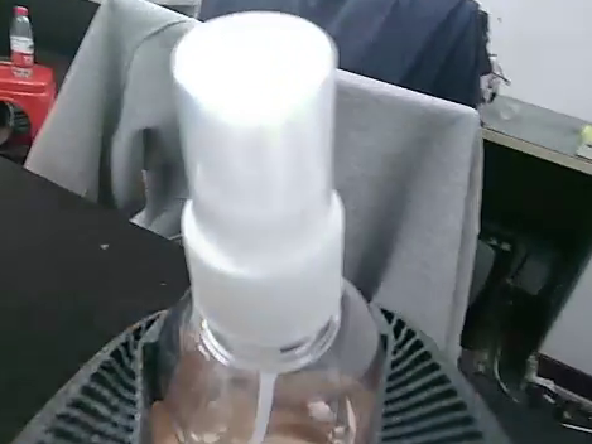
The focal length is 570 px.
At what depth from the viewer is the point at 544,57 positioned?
156.4 centimetres

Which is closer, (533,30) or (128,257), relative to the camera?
(128,257)

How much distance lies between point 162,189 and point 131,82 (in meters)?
0.140

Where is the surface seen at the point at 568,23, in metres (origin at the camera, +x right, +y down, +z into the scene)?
(0.705, -0.515, 1.521)

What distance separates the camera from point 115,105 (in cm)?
74.8

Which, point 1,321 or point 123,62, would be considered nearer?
point 1,321

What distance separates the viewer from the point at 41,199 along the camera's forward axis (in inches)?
21.77

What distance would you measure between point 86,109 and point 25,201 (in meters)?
0.222

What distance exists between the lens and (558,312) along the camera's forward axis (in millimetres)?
1573

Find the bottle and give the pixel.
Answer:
[259,178]

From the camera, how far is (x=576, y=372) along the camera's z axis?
1.591m

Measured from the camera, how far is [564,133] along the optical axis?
1.474 metres

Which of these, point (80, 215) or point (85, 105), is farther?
point (85, 105)

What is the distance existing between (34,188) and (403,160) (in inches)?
15.02

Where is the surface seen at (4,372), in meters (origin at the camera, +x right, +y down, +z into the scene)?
(-0.190, 0.098, 0.367)

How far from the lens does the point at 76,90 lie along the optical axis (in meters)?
0.723

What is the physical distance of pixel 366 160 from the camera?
0.615 metres

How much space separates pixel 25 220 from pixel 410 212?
0.398 meters
